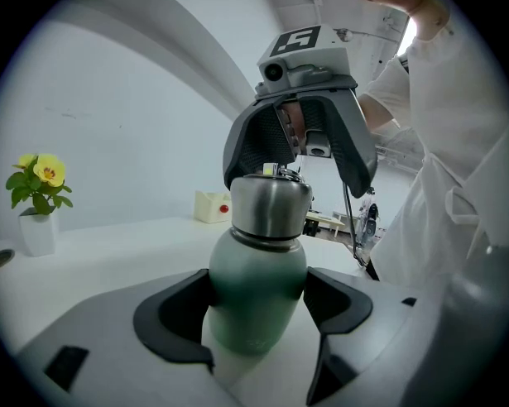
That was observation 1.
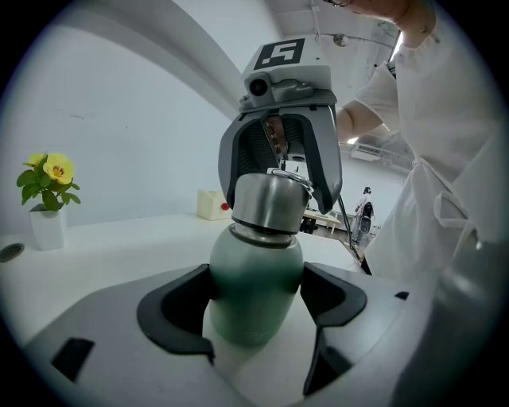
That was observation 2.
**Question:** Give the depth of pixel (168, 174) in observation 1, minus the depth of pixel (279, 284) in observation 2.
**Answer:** 37cm

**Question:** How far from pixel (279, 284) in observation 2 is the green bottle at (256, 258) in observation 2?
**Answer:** 3cm

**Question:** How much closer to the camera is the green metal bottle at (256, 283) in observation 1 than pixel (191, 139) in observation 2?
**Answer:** 43cm

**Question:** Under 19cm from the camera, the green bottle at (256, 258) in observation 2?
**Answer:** yep

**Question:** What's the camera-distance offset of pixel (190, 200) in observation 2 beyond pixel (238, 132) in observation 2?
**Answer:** 46cm

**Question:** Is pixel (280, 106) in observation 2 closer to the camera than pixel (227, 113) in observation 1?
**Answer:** yep

